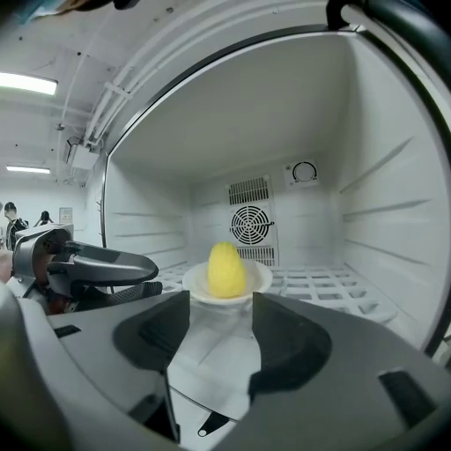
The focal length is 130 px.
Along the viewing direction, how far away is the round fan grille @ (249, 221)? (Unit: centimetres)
27.3 centimetres from the camera.
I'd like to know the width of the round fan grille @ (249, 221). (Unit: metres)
Best guess: 0.080 metres.
